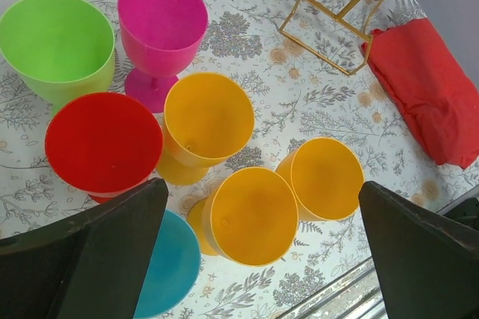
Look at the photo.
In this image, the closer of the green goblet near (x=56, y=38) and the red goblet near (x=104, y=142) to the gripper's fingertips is the red goblet.
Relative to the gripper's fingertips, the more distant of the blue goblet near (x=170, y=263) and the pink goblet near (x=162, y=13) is the pink goblet.
